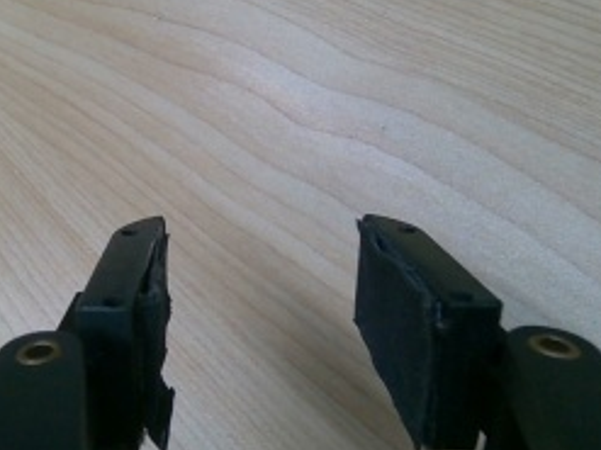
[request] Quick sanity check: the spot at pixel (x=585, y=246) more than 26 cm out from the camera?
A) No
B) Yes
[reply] A
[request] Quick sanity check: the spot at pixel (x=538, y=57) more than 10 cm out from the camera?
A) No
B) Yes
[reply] B
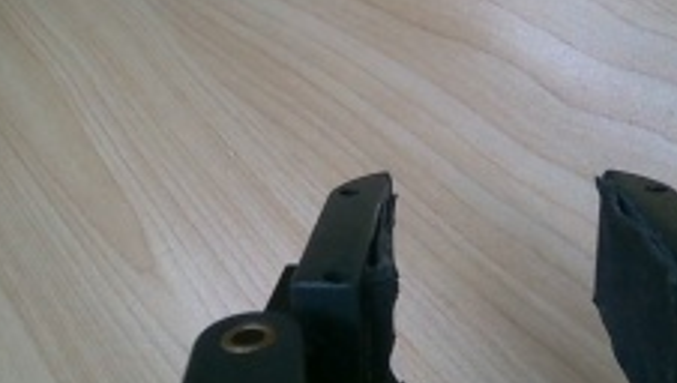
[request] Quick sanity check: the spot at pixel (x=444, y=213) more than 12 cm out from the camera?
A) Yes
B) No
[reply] A
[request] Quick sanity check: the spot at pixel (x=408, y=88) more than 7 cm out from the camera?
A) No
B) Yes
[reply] B
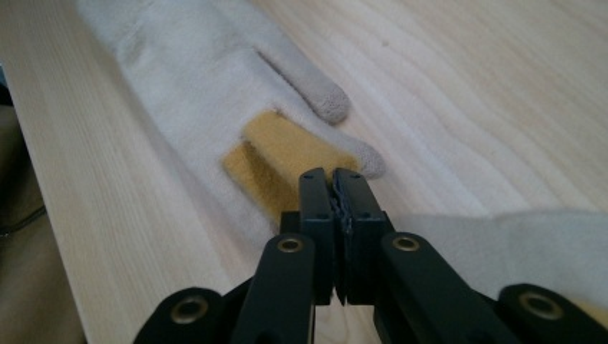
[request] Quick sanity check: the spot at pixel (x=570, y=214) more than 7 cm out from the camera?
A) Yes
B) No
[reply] A
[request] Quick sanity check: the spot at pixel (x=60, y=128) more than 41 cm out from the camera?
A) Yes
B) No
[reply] B
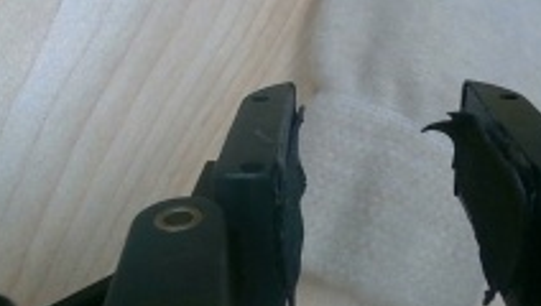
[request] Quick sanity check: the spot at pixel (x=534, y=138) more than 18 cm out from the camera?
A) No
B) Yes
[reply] A
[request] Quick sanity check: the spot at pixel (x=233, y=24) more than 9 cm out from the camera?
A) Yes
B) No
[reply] A
